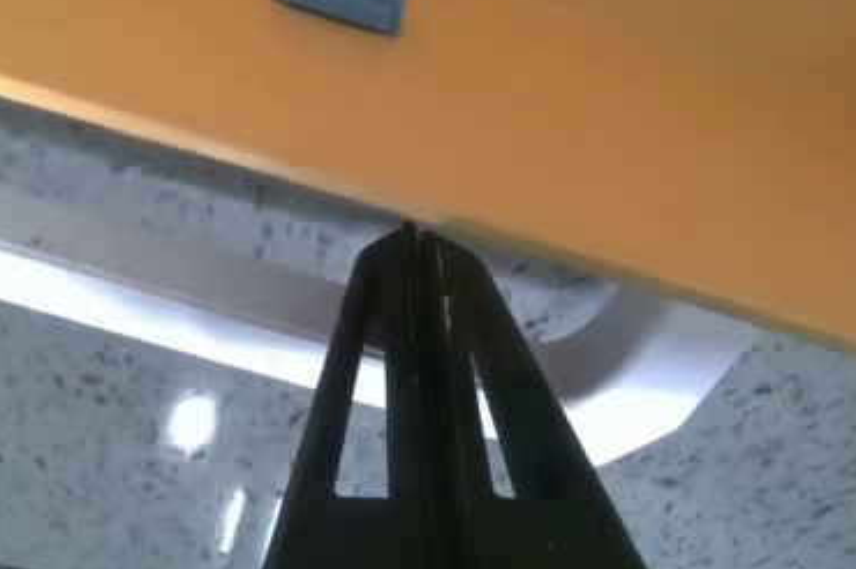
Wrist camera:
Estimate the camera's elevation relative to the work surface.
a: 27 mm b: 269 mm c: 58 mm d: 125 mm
d
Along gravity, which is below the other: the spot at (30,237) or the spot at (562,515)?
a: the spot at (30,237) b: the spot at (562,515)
a
